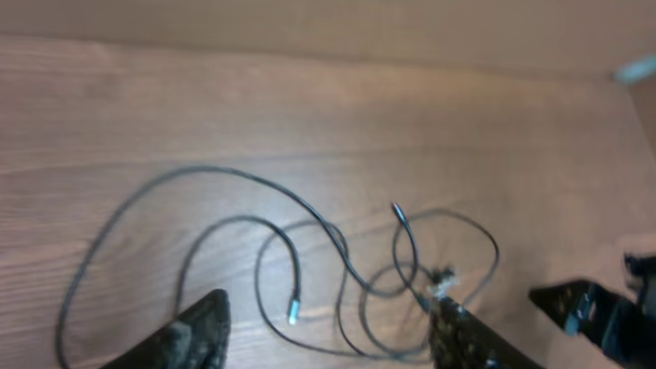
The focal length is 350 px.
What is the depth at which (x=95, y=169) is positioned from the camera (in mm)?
412

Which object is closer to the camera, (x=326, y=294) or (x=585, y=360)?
(x=326, y=294)

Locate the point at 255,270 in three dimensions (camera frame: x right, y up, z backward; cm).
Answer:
(-9.1, -10.7, -44.0)

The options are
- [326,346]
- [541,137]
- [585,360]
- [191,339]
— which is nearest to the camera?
[191,339]

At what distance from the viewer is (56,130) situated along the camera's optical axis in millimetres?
410

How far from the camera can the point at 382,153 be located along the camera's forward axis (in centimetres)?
55.4

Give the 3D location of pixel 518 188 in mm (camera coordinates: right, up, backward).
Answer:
(350, -7, -634)

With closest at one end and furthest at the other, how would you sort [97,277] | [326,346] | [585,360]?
[97,277] < [326,346] < [585,360]

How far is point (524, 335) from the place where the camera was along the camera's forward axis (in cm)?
55.0

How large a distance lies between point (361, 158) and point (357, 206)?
78 mm

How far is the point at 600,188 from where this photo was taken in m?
0.715

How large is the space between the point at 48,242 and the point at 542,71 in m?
0.907

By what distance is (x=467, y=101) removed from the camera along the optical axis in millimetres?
651

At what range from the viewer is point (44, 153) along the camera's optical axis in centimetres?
39.9

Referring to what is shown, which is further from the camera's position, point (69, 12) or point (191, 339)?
point (69, 12)

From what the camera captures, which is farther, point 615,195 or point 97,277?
point 615,195

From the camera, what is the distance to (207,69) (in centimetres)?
49.4

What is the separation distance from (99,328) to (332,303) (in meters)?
0.264

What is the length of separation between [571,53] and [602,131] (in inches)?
8.25

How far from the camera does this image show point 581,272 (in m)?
0.630

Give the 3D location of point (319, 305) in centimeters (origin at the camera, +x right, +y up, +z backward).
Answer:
(-1.0, -15.8, -45.5)

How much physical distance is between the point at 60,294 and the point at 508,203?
0.655 meters

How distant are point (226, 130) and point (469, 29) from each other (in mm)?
418
